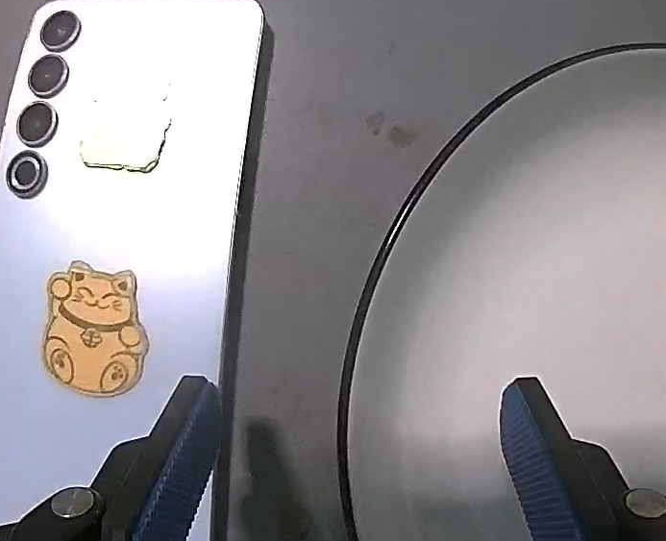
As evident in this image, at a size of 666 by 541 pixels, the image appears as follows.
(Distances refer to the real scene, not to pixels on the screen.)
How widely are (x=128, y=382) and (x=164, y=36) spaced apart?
80 millimetres

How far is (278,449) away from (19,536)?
0.217ft

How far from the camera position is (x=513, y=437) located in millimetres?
103

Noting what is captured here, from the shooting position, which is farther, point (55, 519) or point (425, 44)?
point (425, 44)

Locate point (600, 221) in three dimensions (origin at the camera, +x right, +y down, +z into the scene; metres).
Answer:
(0.062, -0.011, 0.127)

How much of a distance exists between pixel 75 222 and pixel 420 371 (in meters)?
0.083

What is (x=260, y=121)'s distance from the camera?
0.427ft

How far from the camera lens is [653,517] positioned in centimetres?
6.8

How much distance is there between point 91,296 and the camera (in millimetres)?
124

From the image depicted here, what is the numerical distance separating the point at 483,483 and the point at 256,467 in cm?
5.0

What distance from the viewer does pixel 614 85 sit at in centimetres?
12.4

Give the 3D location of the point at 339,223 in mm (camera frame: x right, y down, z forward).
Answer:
(1, -10, 128)

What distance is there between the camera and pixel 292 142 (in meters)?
0.130

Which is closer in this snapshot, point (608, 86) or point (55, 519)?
point (55, 519)

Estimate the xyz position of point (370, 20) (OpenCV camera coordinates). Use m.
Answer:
(0.009, -0.060, 0.133)

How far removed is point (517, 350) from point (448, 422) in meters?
0.022

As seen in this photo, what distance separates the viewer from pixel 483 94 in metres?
0.131

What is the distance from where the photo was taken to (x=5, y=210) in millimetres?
126

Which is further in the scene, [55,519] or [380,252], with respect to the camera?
[380,252]

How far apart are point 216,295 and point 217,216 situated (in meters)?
0.017

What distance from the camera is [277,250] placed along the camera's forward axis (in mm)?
128
